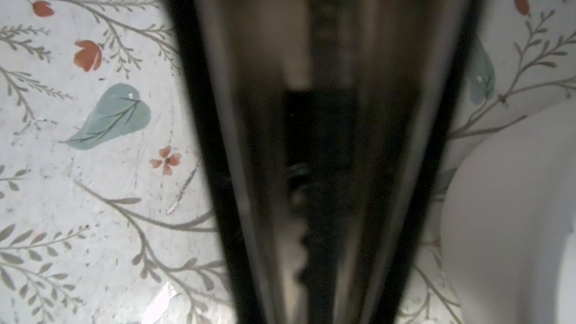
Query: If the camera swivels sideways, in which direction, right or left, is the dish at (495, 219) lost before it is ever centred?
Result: Left.
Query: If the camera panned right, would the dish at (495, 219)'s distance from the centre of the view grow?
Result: No.
